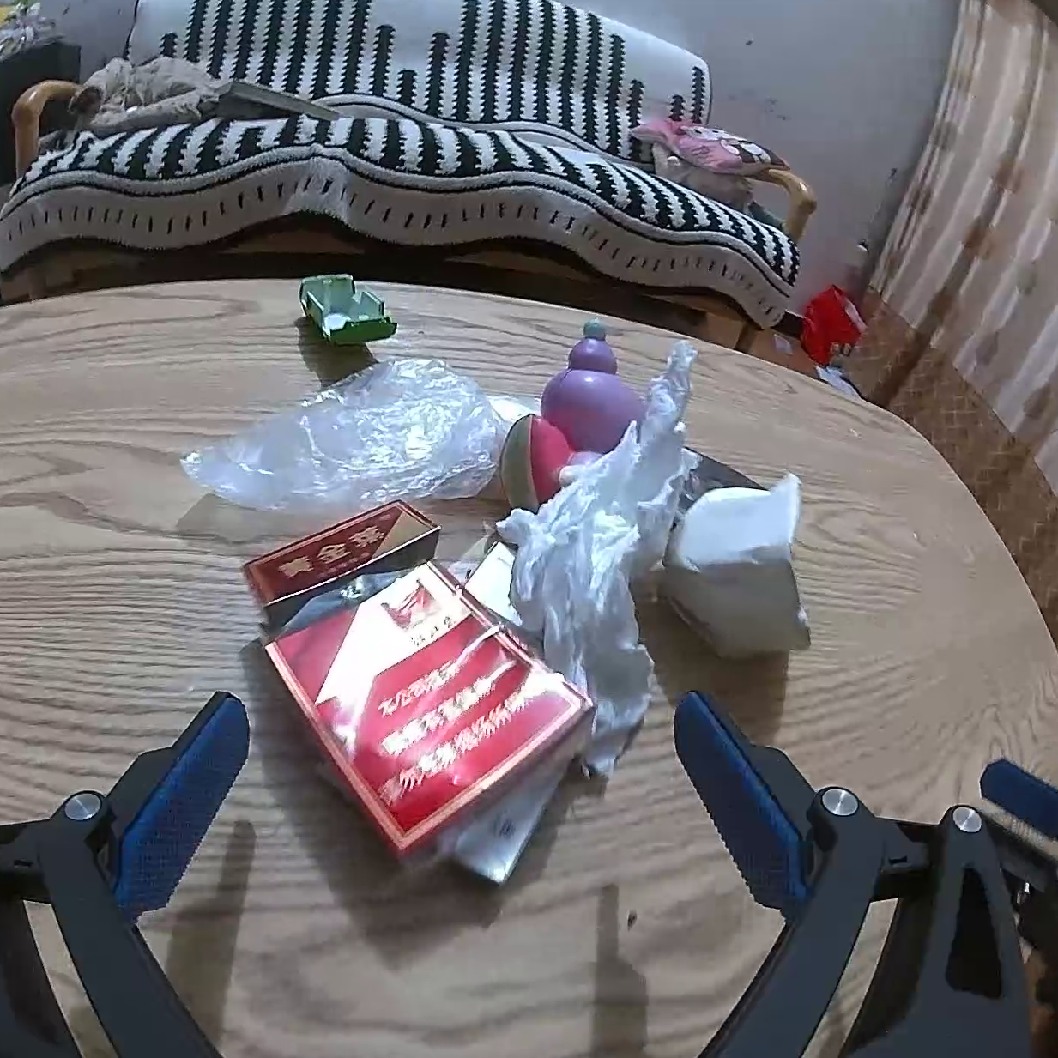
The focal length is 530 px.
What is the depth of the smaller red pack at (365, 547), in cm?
15.2
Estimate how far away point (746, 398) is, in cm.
33.5
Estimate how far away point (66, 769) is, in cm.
11.5
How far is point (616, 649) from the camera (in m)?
0.140
